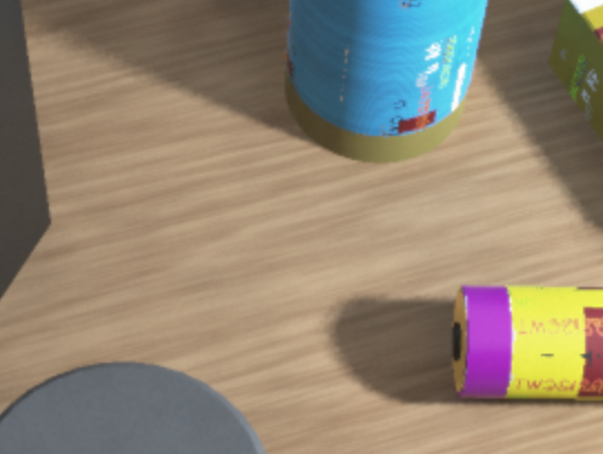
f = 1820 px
Query: From where this photo was taken, how far away is the battery seen at x=564, y=343? Answer in a sentence.
Result: I'd estimate 517 millimetres.
Query: Guess how far the point at x=572, y=330 is from the lens. Answer in a sentence.
Result: I'd say 518 millimetres.
Query: what depth is the point at x=377, y=34 at
Answer in a sentence.
Result: It's 530 millimetres away.
